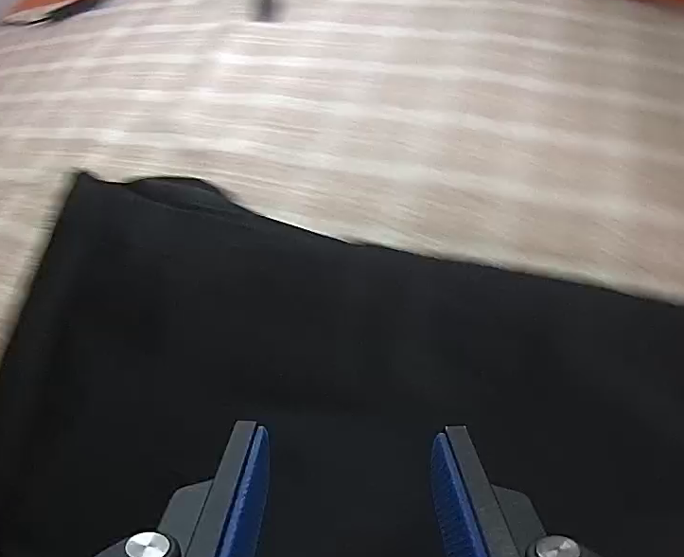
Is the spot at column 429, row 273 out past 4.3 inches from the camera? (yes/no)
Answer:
yes
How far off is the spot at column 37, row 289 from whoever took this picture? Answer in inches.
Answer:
10.2
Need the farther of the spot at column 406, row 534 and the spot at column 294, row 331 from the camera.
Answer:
spot at column 294, row 331
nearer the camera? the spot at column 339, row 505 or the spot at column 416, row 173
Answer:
spot at column 339, row 505
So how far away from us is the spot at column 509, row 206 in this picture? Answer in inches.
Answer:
9.5
